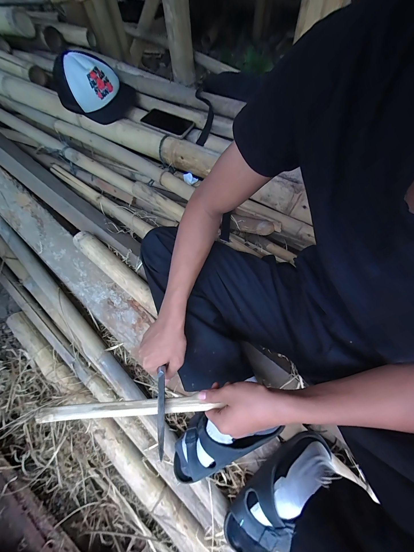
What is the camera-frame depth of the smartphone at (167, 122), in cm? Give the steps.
Edge pixels: (144, 115), (190, 131)
Physical size across the view ≈ 14.9 cm
Size in pixels = √((190 − 144)² + (131 − 115)²) = 49 px
Focal length ≈ 220 px
Distance from the camera = focal length × physical size / size in pixels = 220 × 14.9 / 49 = 66.9 cm
